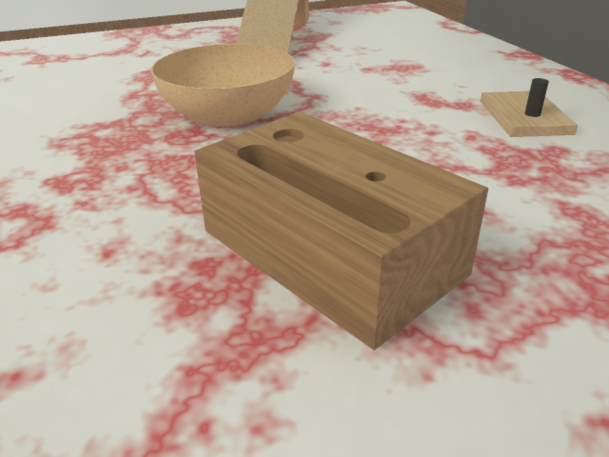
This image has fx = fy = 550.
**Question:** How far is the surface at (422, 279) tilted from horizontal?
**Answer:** 90 degrees

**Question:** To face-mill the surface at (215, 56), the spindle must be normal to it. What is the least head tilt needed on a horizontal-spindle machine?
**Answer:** 15 degrees

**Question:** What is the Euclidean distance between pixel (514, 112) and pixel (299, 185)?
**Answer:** 10.4 inches

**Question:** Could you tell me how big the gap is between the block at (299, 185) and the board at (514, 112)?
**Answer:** 7.2 inches

